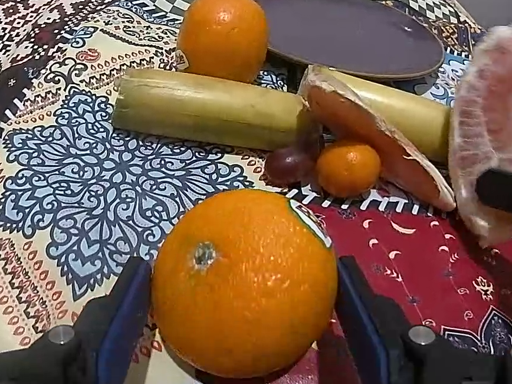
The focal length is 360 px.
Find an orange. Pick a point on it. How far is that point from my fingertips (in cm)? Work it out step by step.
Where the fingertips would meet: pixel (242, 266), depth ≈ 13.1 cm
Orange: pixel (243, 281), depth ≈ 9.4 cm
Forward = object depth - fingertip depth = 9.4 - 13.1 = -3.7 cm
Right of the fingertips ≈ 0.0 cm
Down from the fingertips ≈ -0.6 cm
Total distance = √(forward² + right² + down²) = √((-3.7)² + 0.0² + (-0.6)²) = 3.7 cm
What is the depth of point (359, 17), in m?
0.327
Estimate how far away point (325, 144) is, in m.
0.187
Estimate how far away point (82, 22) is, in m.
0.240
